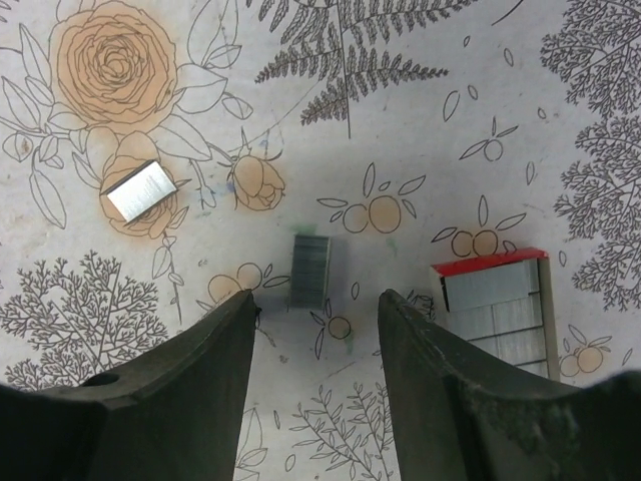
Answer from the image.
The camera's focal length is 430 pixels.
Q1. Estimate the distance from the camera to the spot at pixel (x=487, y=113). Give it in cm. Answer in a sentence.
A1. The camera is 14.3 cm from the spot at pixel (x=487, y=113).

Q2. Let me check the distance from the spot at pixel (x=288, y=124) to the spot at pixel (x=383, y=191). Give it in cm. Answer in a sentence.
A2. I get 3.8 cm.

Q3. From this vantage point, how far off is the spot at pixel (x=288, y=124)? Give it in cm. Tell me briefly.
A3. 14.1 cm.

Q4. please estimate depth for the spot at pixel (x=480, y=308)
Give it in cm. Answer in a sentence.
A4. Its depth is about 14.4 cm.

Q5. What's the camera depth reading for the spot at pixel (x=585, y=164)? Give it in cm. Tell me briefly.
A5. About 14.6 cm from the camera.

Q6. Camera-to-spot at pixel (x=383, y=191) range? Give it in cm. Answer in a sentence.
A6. The spot at pixel (x=383, y=191) sits about 14.6 cm away.

